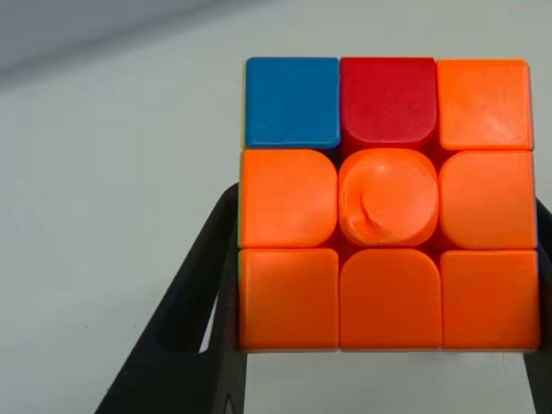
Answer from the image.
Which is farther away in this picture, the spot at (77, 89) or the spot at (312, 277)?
the spot at (77, 89)
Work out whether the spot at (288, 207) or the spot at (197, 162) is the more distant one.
the spot at (197, 162)
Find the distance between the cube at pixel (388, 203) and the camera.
about 3.8 inches
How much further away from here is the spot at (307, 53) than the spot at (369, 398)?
about 1.8 inches
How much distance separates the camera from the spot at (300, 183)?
about 4.0 inches
